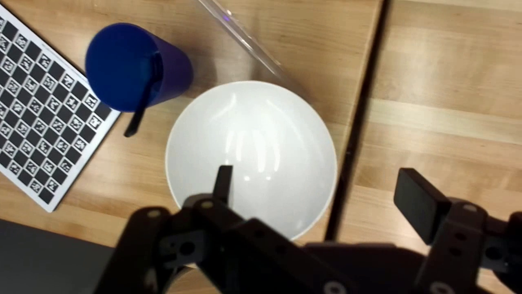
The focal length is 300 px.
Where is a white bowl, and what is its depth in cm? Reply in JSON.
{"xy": [253, 155], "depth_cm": 35.5}
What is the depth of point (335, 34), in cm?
33.4
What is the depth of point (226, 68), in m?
0.361
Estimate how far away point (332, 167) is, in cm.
29.0
